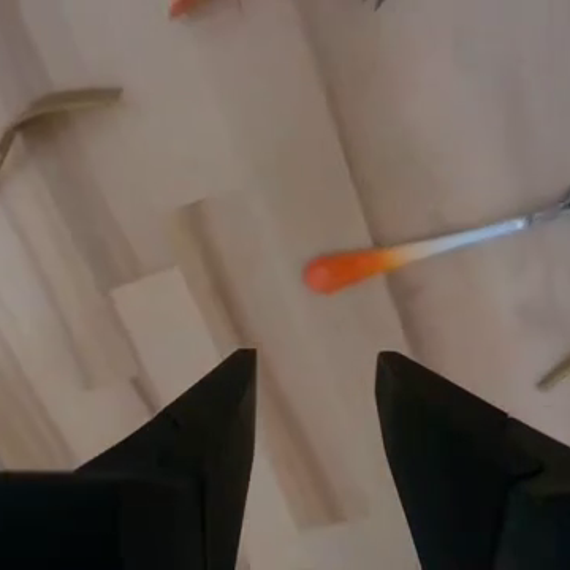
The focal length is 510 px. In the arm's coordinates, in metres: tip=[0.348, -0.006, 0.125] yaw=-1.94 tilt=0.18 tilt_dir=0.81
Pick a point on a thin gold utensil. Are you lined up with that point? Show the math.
Thin gold utensil: at (76, 100)
Going straight down, the gripper lands at: (349, 250)
Offset right in the picture ≈ -0.123 m
Offset up in the picture ≈ 0.067 m
Picture right, in the arm's axes = (cos(yaw), sin(yaw)) = (cos(-1.94), sin(-1.94)) = (-0.361, -0.933)
Picture up, in the arm's axes = (-sin(yaw), cos(yaw)) = (0.933, -0.361)
Move = offset right × picture right + offset up × picture up = -0.123 × (-0.361, -0.933) + 0.067 × (0.933, -0.361) = (0.107, 0.091) m
Target = tip + move = (0.348, -0.006) + (0.107, 0.091) = (0.455, 0.085) m
Length of the move = √(0.107² + 0.091²) = 0.140 m
Lined up (within 0.02 m)? 0.140 ≥ 0.02, so no
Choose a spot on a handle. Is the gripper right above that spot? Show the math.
Handle: at (336, 269)
Going straight down, the gripper lands at: (349, 250)
Offset right in the picture ≈ -0.006 m
Offset up in the picture ≈ -0.010 m
Picture right, in the arm's axes = (cos(yaw), sin(yaw)) = (cos(-1.94), sin(-1.94)) = (-0.361, -0.933)
Picture up, in the arm's axes = (-sin(yaw), cos(yaw)) = (0.933, -0.361)
Move = offset right × picture right + offset up × picture up = -0.006 × (-0.361, -0.933) + (-0.010) × (0.933, -0.361) = (-0.007, 0.009) m
Target = tip + move = (0.348, -0.006) + (-0.007, 0.009) = (0.341, 0.003) m
Length of the move = √((-0.007)² + 0.009²) = 0.011 m
Lined up (within 0.02 m)? 0.011 < 0.02, so yes
